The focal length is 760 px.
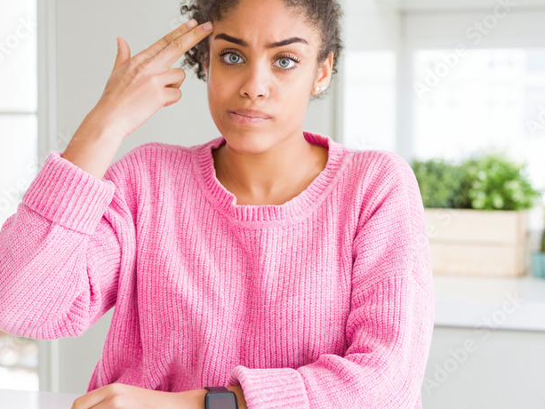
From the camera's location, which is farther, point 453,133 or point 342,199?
point 453,133

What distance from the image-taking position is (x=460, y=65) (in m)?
2.45

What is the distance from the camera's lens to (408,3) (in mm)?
2353

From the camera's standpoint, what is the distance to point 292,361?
108 centimetres

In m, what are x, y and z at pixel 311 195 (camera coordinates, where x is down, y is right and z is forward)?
(-0.01, 0.06, 1.15)

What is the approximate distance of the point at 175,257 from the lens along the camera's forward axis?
1.13 metres

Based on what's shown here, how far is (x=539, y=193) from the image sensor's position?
87.6 inches

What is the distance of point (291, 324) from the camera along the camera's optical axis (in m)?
1.07

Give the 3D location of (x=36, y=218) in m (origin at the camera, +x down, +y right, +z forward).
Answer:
(0.02, -0.32, 1.02)

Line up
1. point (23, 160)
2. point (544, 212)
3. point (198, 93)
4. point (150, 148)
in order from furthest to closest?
point (23, 160) → point (544, 212) → point (198, 93) → point (150, 148)

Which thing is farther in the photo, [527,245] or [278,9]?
[527,245]

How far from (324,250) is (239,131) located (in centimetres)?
21

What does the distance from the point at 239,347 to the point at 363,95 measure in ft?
3.53

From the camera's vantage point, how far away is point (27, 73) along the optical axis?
3071mm

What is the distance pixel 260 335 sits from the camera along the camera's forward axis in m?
1.08

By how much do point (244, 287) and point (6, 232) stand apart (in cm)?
35

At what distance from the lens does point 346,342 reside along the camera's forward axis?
108 cm

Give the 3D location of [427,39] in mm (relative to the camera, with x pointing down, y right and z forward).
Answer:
(-516, 483, 2429)

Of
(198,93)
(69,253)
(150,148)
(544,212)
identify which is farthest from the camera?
(544,212)

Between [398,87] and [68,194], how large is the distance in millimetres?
1661

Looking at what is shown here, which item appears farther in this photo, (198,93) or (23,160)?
(23,160)

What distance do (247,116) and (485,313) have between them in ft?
3.13

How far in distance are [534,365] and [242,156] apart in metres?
0.99
